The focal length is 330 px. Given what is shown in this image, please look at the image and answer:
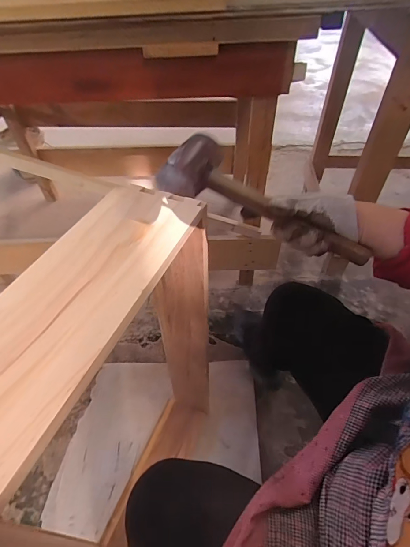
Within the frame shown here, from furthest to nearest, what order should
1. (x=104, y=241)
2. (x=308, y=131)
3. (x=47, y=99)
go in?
1. (x=308, y=131)
2. (x=47, y=99)
3. (x=104, y=241)

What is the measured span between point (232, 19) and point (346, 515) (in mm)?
767

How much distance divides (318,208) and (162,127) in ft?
3.748

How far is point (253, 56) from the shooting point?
642 mm

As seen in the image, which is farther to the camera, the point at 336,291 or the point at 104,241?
the point at 336,291

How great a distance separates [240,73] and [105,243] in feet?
1.773

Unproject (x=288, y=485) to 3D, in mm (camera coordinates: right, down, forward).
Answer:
(115, 291, 448)

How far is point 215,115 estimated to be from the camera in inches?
50.42

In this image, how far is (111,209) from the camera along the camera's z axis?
375mm

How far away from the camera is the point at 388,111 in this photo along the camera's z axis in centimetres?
76.8

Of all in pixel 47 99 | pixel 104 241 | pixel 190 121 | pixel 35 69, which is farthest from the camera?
pixel 190 121

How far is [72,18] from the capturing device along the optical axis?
1.967 ft

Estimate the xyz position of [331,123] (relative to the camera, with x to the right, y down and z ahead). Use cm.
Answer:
(49.7, -58.7, 128.3)

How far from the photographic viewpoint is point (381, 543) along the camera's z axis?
0.841ft

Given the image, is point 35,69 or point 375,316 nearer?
point 35,69

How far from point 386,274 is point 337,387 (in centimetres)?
26.8

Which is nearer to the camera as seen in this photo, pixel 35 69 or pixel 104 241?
pixel 104 241

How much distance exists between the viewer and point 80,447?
2.685 ft

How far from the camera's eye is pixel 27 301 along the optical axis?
11.28 inches

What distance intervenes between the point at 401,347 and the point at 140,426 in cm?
68.1

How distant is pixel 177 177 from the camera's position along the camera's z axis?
42.4cm

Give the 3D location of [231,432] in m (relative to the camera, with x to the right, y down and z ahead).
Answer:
(0.070, 0.421, 0.868)

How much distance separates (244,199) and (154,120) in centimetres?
106.4
